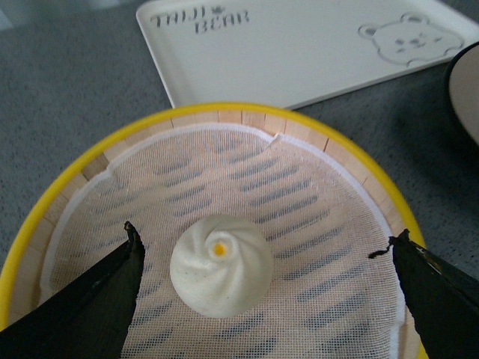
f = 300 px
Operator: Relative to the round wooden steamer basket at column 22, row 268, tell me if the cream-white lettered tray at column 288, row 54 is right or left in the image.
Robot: Right.
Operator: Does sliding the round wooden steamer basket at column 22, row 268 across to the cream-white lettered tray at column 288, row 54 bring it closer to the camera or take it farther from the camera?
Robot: Farther.
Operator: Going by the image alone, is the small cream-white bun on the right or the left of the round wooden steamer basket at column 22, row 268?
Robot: Right.
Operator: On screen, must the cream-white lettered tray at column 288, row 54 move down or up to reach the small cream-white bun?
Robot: Down.
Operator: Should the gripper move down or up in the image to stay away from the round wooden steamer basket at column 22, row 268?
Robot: Up.
